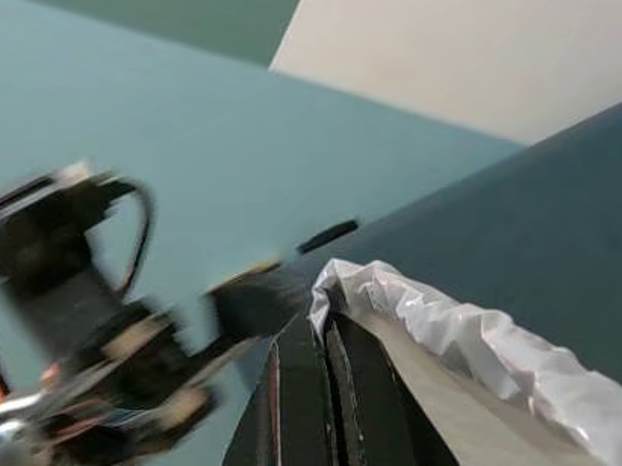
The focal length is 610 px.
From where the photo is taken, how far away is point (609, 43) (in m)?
0.93

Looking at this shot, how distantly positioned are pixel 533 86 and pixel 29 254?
0.88 m

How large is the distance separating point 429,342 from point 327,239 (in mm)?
871

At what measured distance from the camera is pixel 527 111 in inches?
38.96

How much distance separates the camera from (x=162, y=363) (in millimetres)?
255

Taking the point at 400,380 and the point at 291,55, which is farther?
the point at 291,55

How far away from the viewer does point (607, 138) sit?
93.6cm

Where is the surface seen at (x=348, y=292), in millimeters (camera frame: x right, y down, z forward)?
(7, 11, 110)

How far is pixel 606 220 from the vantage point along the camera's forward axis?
0.93m

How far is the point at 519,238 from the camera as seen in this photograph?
0.92 m

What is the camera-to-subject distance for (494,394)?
93 mm

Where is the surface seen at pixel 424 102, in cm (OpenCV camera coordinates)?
(17.7, -20.6, 98.8)

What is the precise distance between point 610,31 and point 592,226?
0.920 feet

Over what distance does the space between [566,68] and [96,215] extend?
2.794 feet

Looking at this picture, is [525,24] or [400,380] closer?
[400,380]

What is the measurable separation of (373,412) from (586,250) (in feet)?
3.06

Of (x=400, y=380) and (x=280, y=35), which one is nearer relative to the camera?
(x=400, y=380)

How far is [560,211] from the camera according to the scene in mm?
929

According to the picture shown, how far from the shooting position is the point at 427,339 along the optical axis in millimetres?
101

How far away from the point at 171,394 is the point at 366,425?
0.20 m

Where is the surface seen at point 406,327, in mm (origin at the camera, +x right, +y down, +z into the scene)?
(16, 16, 103)
